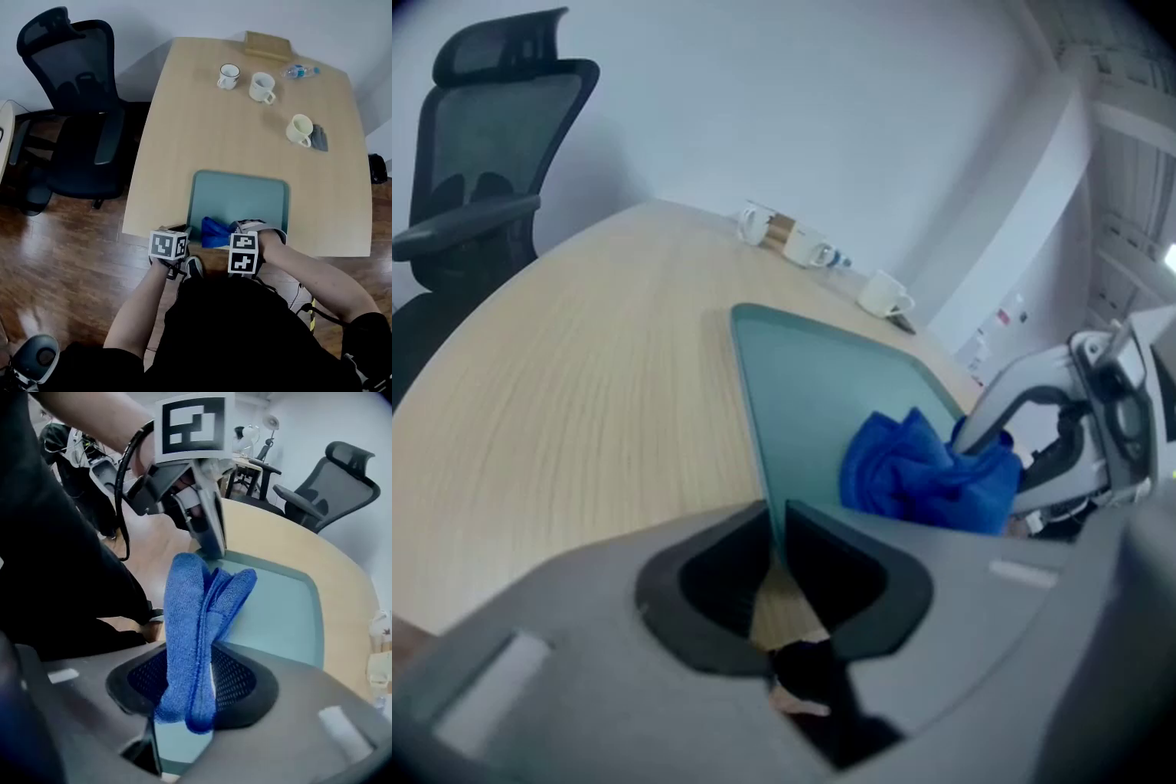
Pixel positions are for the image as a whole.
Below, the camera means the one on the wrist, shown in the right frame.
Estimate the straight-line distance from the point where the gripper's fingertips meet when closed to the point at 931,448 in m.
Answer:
0.085

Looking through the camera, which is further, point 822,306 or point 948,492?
point 822,306

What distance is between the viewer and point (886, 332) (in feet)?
1.481

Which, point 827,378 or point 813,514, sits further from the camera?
point 827,378

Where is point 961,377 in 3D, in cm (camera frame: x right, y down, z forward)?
(47.8, -3.7, 54.3)

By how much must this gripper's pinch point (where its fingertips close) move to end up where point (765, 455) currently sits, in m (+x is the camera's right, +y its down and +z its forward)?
(-0.007, -0.014, 0.022)

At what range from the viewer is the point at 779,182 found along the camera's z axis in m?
0.651

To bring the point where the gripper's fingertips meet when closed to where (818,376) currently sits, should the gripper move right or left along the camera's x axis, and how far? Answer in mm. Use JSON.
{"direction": "right", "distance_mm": 35}

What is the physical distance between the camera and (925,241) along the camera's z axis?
3.081 feet

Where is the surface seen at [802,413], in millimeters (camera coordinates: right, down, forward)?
(13, 16, 170)

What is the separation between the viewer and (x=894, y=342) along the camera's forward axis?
0.434 m

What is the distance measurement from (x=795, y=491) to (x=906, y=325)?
56.4 cm

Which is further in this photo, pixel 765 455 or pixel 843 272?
pixel 843 272

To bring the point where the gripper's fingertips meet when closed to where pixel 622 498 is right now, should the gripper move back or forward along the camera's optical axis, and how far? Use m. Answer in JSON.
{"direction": "back", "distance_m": 0.030}

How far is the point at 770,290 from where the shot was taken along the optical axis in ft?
1.059

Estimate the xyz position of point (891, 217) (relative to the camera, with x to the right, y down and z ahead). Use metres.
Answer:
(0.489, -0.757, 0.831)

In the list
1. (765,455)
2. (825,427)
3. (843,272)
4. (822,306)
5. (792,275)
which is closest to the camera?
(765,455)

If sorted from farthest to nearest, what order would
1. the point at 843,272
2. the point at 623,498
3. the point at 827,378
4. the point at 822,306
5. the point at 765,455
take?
1. the point at 843,272
2. the point at 822,306
3. the point at 827,378
4. the point at 765,455
5. the point at 623,498

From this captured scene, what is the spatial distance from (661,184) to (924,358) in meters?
0.933

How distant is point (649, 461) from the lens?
0.322ft

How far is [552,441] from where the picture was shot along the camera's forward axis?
0.077 m

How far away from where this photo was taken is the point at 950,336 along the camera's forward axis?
1.147 metres

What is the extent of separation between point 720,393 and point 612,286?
0.513 feet

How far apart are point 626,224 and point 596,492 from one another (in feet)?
1.495

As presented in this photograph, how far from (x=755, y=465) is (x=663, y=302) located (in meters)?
0.169

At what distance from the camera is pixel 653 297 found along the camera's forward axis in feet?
0.614

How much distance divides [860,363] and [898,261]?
1055 millimetres
